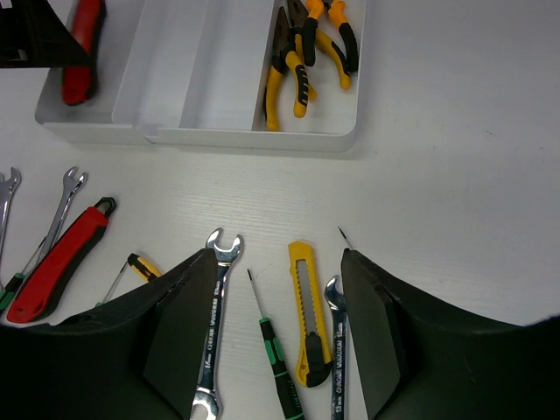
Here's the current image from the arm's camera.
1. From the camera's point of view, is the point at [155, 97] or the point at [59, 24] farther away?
point at [155, 97]
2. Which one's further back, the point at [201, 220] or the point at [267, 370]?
point at [201, 220]
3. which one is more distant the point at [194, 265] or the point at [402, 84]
point at [402, 84]
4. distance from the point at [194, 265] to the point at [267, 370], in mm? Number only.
228
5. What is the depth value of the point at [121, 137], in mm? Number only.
389
